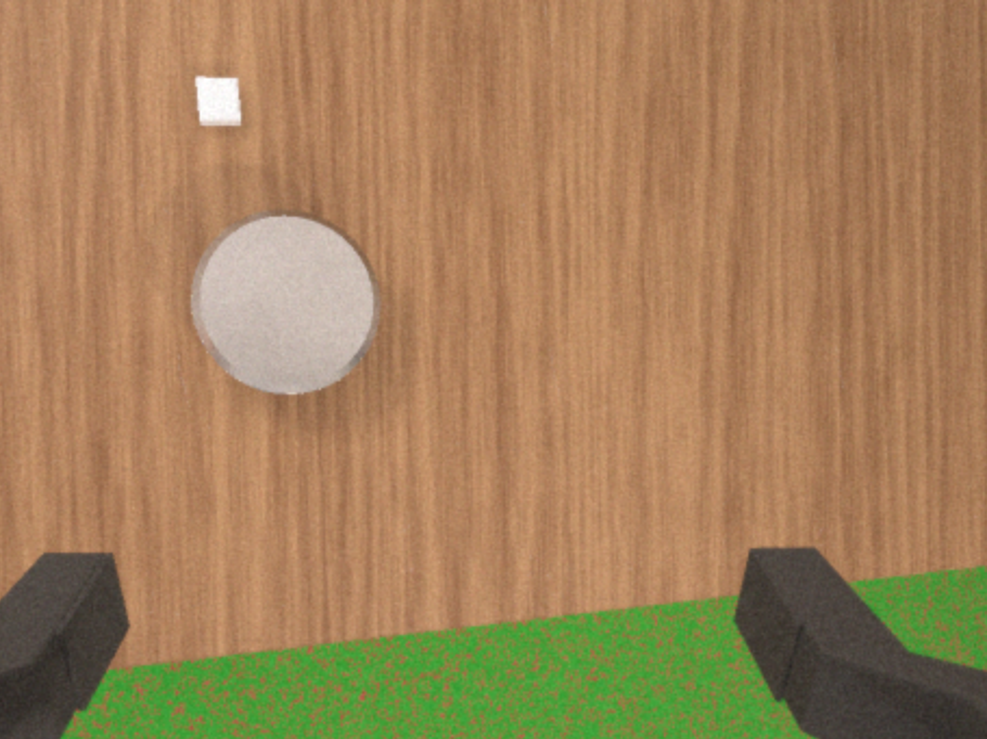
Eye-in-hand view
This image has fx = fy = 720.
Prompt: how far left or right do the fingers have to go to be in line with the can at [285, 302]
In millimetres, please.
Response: Left: 69 millimetres.

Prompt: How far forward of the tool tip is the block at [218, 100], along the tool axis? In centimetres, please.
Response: 28.3 centimetres.

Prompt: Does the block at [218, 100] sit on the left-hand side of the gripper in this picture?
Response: Yes.

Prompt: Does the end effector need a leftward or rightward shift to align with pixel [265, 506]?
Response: Left.

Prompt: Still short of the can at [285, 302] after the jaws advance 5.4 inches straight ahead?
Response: Yes.

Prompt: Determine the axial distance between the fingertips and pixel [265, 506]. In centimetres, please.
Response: 21.5 centimetres.

